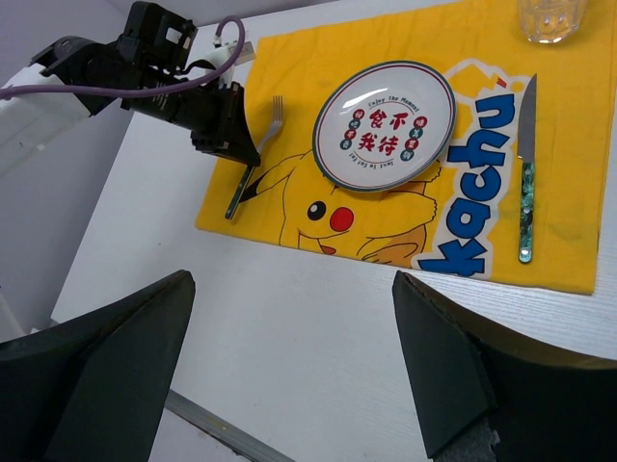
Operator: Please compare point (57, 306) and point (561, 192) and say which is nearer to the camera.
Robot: point (561, 192)
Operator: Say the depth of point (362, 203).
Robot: around 51.0 centimetres
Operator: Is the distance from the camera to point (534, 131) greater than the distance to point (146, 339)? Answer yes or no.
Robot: yes
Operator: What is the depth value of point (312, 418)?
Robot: around 45.8 centimetres
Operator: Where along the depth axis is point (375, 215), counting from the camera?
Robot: around 49.6 centimetres
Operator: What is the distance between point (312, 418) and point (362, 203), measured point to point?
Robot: around 27.9 centimetres
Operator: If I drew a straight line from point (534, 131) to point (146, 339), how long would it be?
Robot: around 47.2 centimetres
